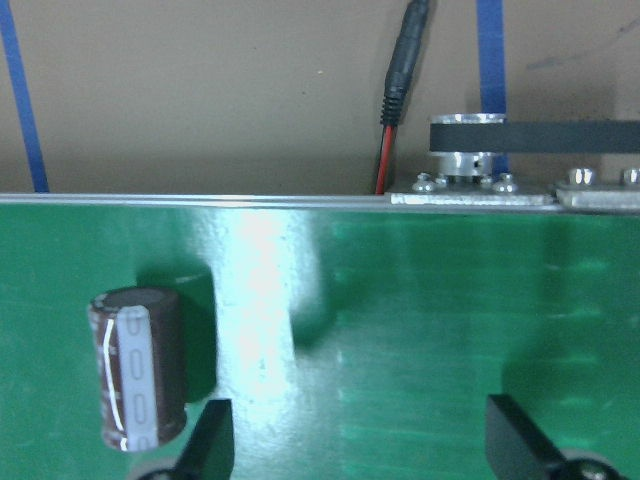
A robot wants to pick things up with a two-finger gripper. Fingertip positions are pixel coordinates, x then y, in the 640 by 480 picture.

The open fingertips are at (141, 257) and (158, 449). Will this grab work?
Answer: Yes

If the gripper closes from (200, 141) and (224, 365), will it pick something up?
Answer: No

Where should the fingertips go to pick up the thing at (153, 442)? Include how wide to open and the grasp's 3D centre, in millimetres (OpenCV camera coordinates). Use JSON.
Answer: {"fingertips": [[114, 247], [187, 463]], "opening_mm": 90, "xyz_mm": [-66, 47, 175]}

